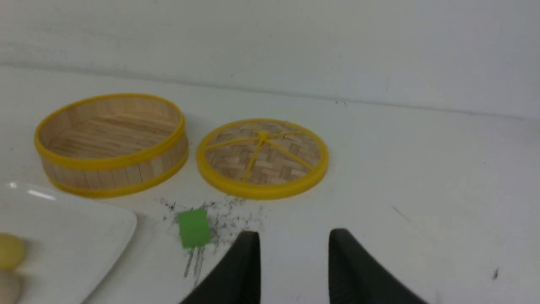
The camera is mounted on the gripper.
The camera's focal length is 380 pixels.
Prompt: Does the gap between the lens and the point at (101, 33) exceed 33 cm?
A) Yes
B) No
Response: A

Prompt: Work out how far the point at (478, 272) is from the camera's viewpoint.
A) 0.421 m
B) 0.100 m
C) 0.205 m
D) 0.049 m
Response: A

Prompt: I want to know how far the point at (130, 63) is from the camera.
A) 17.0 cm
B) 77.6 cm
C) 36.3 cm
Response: B

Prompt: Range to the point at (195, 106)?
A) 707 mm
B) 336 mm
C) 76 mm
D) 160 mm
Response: A

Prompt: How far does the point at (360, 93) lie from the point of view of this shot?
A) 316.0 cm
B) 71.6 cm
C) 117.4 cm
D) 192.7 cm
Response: B

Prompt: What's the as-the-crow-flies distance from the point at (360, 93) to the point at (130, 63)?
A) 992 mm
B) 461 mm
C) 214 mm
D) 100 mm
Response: B

